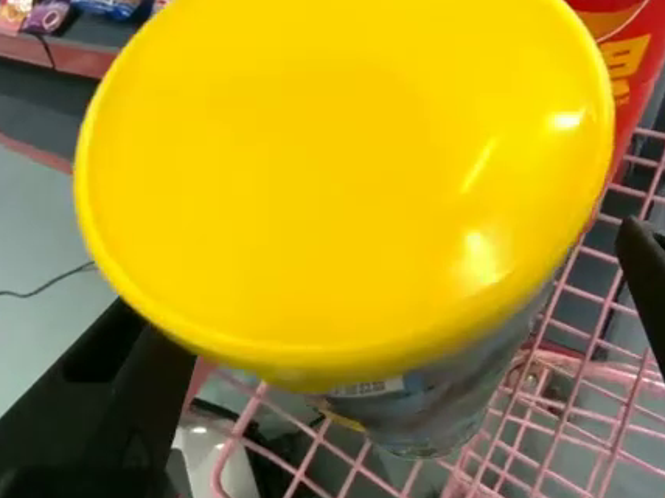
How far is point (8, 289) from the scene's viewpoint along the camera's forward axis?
1.385 m

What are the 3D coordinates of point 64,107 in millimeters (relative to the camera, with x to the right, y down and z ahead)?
(-729, -387, 1458)

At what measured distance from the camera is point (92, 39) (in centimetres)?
77.6

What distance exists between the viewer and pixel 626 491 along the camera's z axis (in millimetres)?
632

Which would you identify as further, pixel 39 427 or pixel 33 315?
pixel 33 315

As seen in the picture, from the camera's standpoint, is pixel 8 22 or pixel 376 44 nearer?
pixel 376 44

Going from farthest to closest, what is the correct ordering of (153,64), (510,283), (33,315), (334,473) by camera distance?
1. (33,315)
2. (334,473)
3. (153,64)
4. (510,283)

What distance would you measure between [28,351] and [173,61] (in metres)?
1.416

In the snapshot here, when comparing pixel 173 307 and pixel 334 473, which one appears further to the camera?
pixel 334 473

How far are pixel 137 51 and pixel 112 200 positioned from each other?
0.079 ft

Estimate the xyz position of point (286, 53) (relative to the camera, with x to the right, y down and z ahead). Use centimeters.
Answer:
(-0.6, -2.7, 7.1)

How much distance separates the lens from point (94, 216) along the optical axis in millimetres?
67

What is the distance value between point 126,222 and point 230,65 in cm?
2.6

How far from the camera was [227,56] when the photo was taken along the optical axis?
0.238 feet

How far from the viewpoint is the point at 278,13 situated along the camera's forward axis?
74mm

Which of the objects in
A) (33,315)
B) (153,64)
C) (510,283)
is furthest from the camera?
(33,315)

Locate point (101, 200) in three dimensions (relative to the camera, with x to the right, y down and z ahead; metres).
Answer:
(-0.029, -0.006, 0.067)

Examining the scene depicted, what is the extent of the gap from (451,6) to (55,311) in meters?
1.417

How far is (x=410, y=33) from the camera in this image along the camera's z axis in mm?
68

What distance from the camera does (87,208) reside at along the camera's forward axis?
0.222 ft

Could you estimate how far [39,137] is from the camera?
4.765 feet
